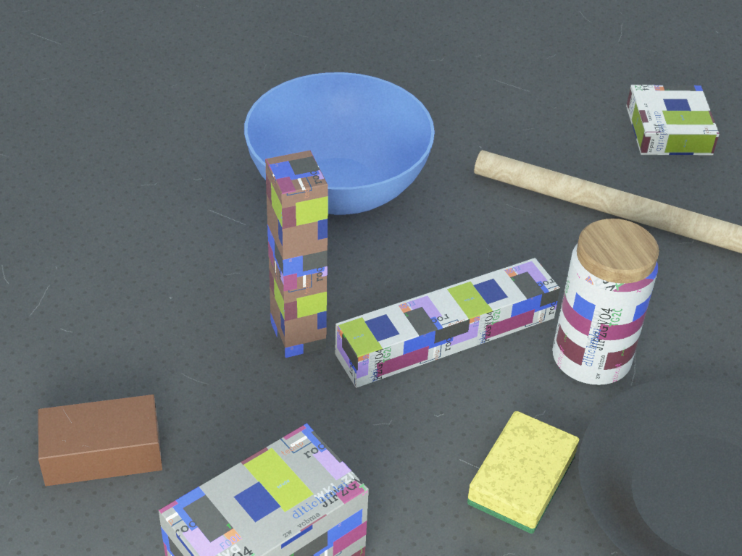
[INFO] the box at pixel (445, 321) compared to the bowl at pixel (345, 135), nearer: box
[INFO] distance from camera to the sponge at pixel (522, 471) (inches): 37.7
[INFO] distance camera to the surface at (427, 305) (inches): 41.8
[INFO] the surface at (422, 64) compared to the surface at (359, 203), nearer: surface at (359, 203)
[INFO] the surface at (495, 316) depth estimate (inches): 42.0
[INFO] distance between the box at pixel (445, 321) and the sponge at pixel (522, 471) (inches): 6.2
